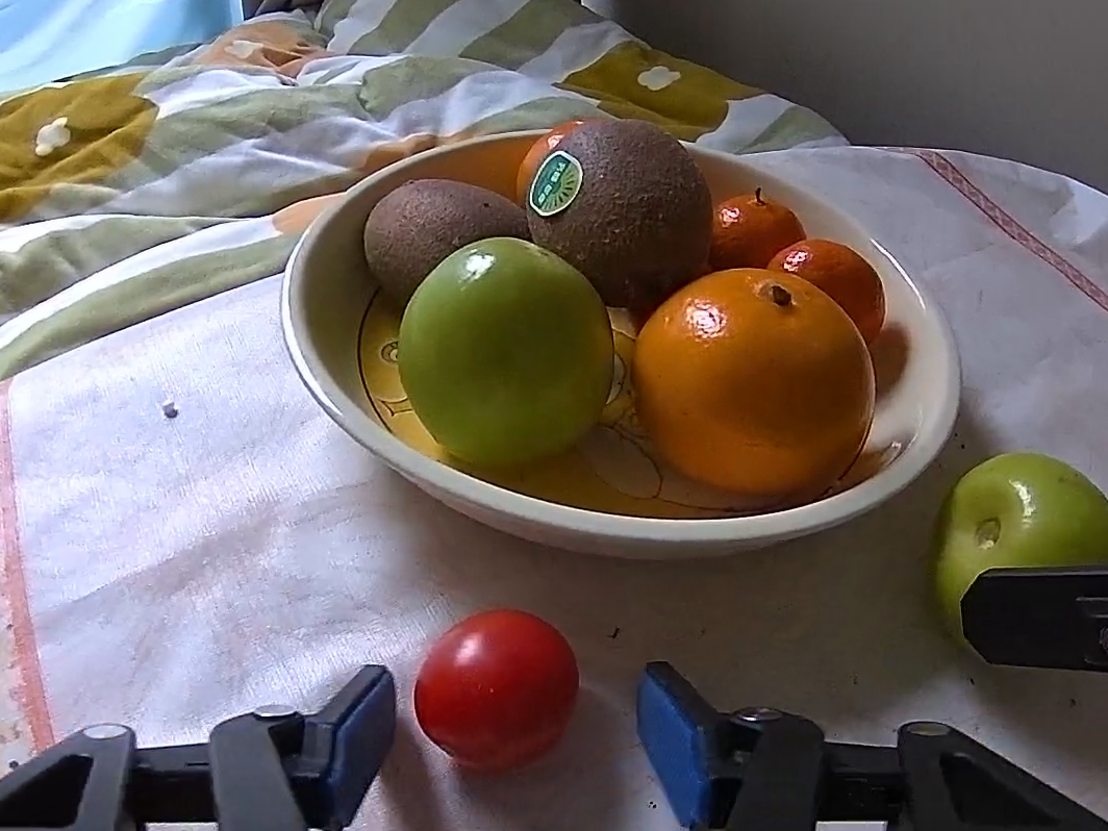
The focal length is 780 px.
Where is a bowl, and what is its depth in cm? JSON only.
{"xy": [596, 486], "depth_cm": 20.0}
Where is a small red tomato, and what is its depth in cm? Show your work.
Position in the image: (498, 679)
Edge pixels: (460, 763), (533, 616)
Size in the image = sqrt((533 - 460)^2 + (763 - 616)^2) = 164 px
True size ≈ 3.2 cm
Distance from the camera = focal length * true size / size in the image = 780 * 3.2 / 164 = 15.2 cm
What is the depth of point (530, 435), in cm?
18.3
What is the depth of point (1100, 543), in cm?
14.6
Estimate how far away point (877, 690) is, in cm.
17.1
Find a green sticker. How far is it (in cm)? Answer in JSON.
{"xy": [556, 181], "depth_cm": 19.6}
